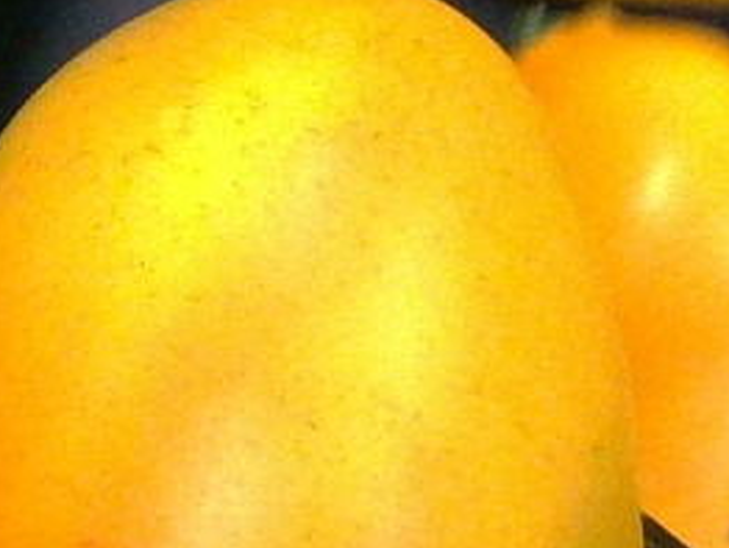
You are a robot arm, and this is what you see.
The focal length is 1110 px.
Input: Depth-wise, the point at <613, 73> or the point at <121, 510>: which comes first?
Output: It's the point at <121, 510>.
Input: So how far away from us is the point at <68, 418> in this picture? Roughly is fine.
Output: Estimated at 3 in.
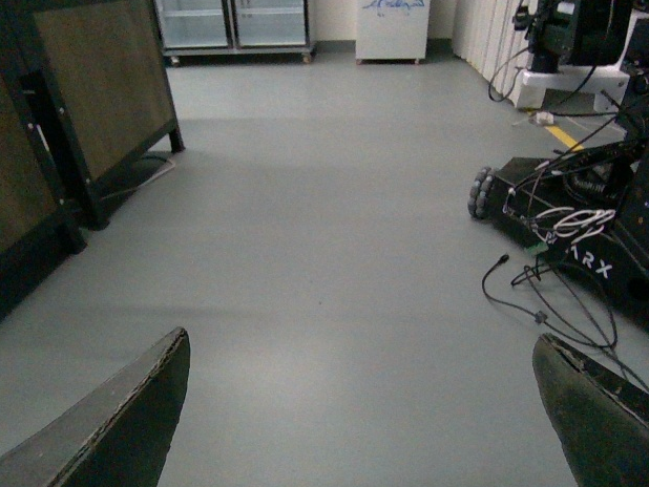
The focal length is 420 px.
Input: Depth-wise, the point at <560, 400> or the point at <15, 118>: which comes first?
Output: It's the point at <560, 400>.
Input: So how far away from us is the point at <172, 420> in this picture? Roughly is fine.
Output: Estimated at 3 in.
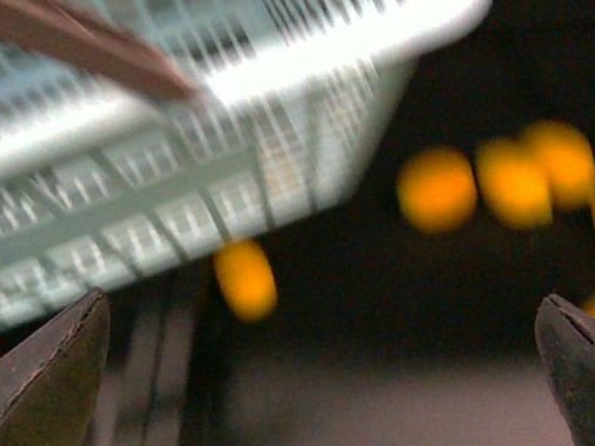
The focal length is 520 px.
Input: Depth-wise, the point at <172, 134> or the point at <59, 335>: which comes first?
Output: It's the point at <59, 335>.
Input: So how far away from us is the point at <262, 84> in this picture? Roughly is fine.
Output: Estimated at 7 in.
